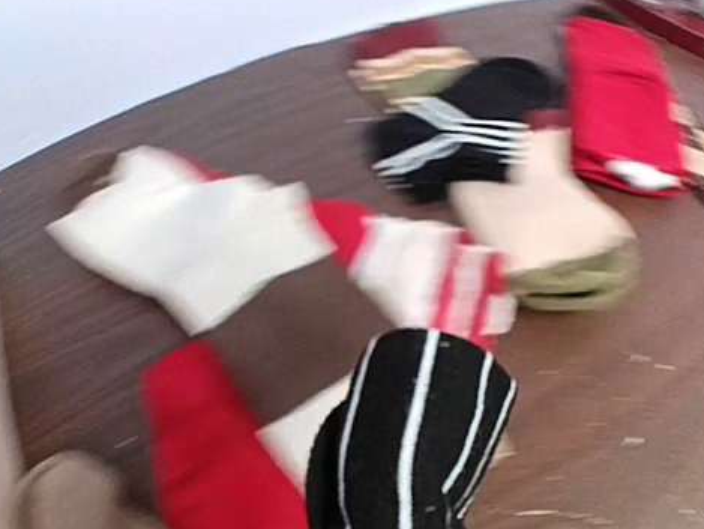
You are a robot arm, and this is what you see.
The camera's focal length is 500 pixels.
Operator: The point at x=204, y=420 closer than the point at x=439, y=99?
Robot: yes
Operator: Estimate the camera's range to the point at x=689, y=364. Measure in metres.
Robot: about 0.227 meters
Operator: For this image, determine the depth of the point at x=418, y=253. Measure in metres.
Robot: about 0.258 meters
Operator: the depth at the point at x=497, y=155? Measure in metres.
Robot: about 0.304 meters
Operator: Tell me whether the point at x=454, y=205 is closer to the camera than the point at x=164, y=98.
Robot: yes
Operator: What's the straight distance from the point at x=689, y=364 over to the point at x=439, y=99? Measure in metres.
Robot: about 0.240 meters
